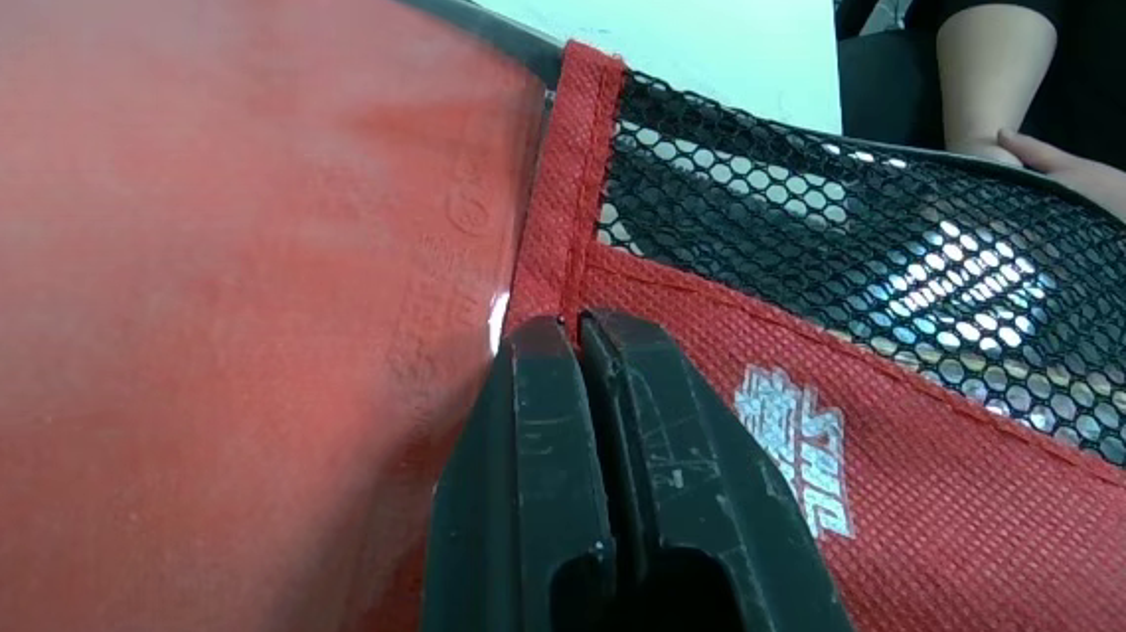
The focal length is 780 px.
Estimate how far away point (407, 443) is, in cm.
9.7
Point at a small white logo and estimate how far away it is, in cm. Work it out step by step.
Position in the image: (803, 437)
Endpoints: (761, 368), (847, 505)
Size in the image = sqrt((847 - 761)**2 + (505 - 368)**2) = 162 px
Physical size ~ 2.1 cm
Distance = focal length * physical size / size in the image = 780 * 2.1 / 162 = 10.1 cm
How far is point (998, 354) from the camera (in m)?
0.121
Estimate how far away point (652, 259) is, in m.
0.123
